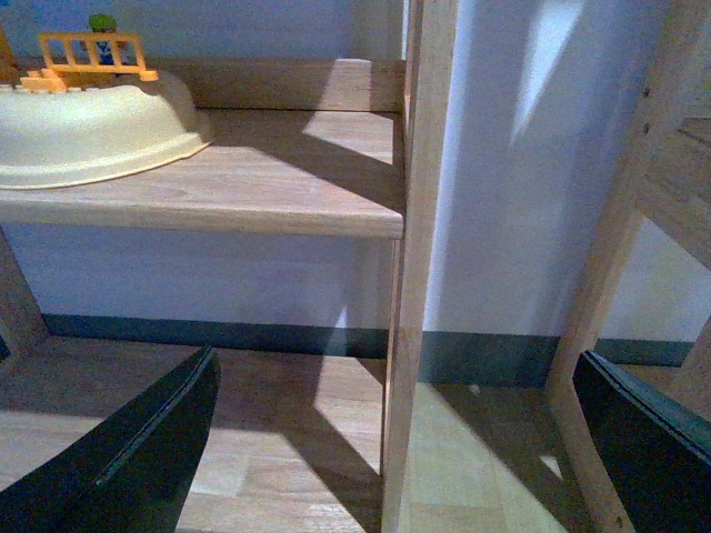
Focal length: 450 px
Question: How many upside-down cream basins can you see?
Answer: Just one.

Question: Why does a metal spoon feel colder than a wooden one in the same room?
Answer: Metal conducts heat away from your hand faster than wood does.

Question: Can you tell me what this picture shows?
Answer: It shows wooden shelving against a pale wall, with a cream, basin-like object and some orange plastic pieces on the upper left shelf, and dark gripper fingers at the lower corners.

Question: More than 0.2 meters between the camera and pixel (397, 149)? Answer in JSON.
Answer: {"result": true}

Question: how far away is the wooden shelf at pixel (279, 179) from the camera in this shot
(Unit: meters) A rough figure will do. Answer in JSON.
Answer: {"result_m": 0.32}

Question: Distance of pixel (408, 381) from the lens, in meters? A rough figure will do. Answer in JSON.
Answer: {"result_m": 0.34}

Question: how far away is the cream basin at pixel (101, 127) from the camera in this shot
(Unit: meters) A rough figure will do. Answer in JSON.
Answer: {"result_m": 0.30}

